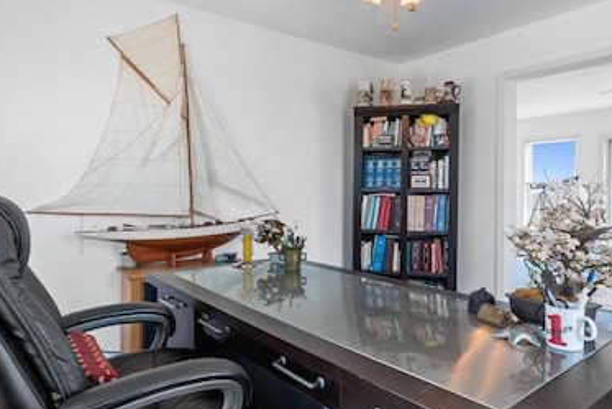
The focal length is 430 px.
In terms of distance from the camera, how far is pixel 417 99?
3761 millimetres

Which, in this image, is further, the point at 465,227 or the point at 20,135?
the point at 465,227

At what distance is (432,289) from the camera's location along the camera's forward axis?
5.18ft

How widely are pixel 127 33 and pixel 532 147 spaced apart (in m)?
6.32

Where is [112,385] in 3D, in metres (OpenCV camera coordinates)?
(-0.40, 0.37, 0.92)

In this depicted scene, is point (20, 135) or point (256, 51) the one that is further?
point (256, 51)

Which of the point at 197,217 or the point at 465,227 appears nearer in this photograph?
the point at 197,217

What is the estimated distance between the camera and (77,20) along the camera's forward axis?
8.40ft

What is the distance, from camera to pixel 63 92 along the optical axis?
8.33ft

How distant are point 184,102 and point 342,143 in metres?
1.46

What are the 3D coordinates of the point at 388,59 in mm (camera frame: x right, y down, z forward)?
(787, -1385, 3984)

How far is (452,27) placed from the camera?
10.4ft

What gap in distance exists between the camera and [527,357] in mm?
961

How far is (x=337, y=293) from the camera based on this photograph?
62.3 inches

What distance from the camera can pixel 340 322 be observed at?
1242 millimetres

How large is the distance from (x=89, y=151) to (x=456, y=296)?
2261 millimetres

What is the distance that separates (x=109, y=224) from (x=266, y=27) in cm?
184

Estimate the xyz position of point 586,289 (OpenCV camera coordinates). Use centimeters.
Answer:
(65, 20, 97)

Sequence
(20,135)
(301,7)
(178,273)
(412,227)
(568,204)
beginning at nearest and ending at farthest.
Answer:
(568,204) → (178,273) → (20,135) → (301,7) → (412,227)

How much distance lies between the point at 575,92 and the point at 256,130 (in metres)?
3.91

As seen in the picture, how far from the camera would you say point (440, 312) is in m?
1.32

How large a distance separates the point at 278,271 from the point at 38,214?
4.89ft

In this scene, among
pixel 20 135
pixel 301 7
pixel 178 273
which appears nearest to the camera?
pixel 178 273
